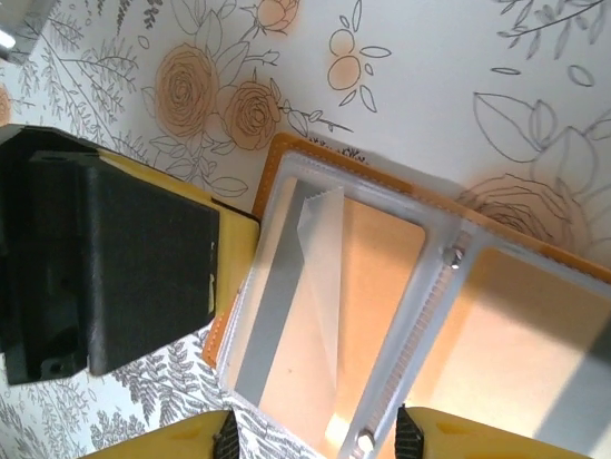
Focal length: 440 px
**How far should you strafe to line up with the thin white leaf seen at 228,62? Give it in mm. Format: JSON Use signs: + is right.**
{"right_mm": -34}

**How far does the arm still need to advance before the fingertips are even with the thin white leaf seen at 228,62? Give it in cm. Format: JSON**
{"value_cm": 12.4}

